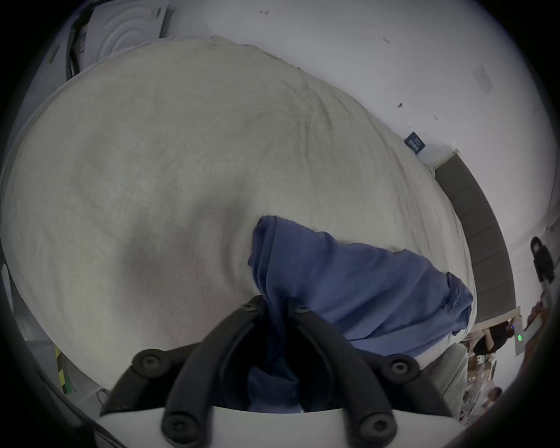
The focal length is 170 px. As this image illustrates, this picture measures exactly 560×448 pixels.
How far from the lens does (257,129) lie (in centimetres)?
18.0

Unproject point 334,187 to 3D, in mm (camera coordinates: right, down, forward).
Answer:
(66, -45, 191)

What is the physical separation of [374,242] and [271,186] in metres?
0.140

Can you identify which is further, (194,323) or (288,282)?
(288,282)

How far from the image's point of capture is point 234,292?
10.2 centimetres

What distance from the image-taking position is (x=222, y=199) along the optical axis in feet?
0.414

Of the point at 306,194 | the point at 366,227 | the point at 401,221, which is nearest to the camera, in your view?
the point at 306,194

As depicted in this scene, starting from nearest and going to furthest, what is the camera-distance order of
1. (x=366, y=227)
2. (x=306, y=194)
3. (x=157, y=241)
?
(x=157, y=241)
(x=306, y=194)
(x=366, y=227)

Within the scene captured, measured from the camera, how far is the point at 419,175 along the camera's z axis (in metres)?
0.510

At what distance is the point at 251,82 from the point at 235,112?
0.146 metres

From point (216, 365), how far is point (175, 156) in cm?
15.4

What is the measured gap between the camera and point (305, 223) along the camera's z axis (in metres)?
0.150

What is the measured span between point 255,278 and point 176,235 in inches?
2.46

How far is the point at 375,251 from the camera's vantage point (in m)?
0.166

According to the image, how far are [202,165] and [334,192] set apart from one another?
0.144 m

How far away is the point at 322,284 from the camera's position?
0.419 ft

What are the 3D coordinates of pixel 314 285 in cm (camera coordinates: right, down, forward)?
(2.7, 4.8, 12.4)

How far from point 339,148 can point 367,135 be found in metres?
0.221

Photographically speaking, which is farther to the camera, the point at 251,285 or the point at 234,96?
the point at 234,96

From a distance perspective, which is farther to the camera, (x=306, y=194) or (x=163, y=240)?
(x=306, y=194)

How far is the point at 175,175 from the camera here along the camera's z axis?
11.6cm

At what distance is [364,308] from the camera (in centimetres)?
14.2

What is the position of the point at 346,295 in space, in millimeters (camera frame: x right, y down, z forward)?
(61, 66, 137)
